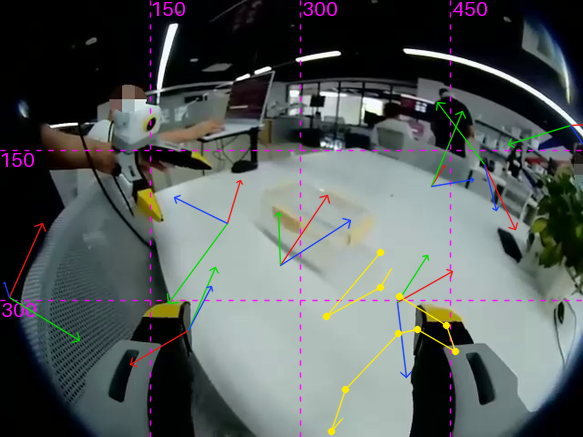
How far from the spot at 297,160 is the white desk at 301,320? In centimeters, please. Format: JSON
{"value_cm": 68.7}
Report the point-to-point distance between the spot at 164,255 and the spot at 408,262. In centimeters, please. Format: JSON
{"value_cm": 42.8}
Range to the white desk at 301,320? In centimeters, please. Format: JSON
{"value_cm": 20.8}
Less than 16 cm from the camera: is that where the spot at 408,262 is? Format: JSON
{"value": false}
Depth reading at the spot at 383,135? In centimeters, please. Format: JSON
{"value_cm": 217.2}
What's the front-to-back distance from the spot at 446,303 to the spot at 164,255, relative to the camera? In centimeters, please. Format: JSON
{"value_cm": 6.8}
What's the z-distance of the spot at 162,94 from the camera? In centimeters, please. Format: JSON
{"value_cm": 357.6}
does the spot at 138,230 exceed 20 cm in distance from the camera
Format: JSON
{"value": true}
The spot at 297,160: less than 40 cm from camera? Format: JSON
{"value": false}
